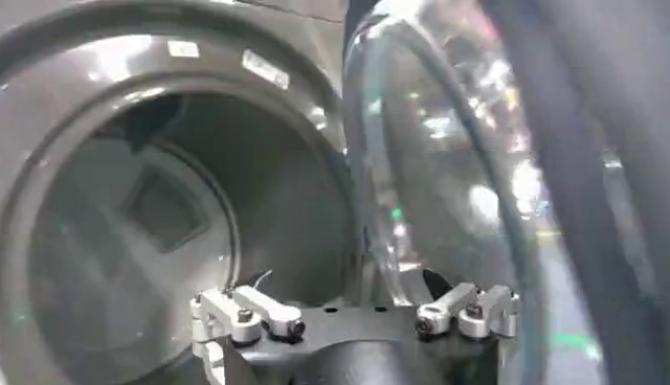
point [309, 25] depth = 52 cm.
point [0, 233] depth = 27 cm.
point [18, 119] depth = 27 cm.
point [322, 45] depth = 54 cm.
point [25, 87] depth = 28 cm.
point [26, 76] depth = 28 cm.
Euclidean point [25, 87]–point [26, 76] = 1 cm.
